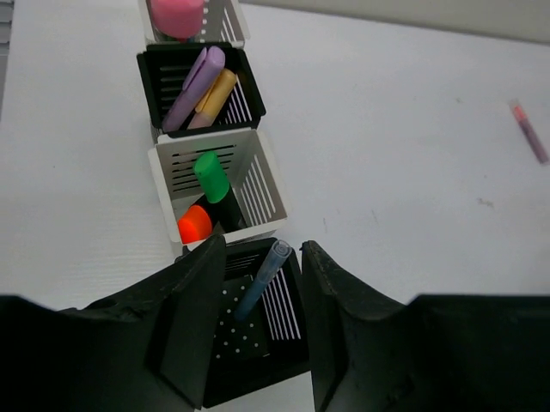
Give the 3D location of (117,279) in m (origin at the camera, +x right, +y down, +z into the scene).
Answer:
(-0.136, 0.061, 0.289)

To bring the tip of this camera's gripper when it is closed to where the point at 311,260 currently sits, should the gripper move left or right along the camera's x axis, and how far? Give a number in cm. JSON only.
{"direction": "right", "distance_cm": 1.8}

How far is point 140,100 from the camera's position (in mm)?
359

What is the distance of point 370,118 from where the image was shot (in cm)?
44.1

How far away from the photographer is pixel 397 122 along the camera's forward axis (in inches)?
17.80

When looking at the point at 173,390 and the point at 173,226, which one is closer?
the point at 173,390

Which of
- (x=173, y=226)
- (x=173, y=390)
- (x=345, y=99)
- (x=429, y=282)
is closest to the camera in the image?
(x=173, y=390)

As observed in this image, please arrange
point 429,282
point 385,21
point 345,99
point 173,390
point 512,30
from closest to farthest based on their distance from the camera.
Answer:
point 173,390
point 429,282
point 345,99
point 385,21
point 512,30

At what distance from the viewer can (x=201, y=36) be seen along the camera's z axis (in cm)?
35.6

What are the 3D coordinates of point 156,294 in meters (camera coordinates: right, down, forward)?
(-0.030, 0.022, 0.084)

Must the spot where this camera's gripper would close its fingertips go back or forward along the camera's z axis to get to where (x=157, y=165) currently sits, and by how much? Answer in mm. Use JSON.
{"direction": "forward", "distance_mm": 75}

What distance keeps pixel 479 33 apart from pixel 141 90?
1.912ft

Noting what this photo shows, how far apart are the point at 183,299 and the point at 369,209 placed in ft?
1.080

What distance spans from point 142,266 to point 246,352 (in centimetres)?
11.8

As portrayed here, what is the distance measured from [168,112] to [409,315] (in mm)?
333

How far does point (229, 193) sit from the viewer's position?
275mm

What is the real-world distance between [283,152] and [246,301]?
7.25 inches

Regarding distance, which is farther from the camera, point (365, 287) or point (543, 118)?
point (543, 118)

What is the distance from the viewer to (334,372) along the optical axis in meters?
0.065

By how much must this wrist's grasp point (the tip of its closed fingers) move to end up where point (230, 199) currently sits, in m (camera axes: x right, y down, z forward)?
(-0.030, -0.024, 0.127)

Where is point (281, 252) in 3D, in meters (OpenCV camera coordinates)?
(0.004, 0.028, 0.215)

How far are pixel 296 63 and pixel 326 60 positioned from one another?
0.049 metres

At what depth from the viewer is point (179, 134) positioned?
0.236 m

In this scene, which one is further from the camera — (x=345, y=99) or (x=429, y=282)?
(x=345, y=99)

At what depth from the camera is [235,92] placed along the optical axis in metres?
0.297

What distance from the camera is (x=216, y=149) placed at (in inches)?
10.44

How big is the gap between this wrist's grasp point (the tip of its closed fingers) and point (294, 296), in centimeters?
8.9
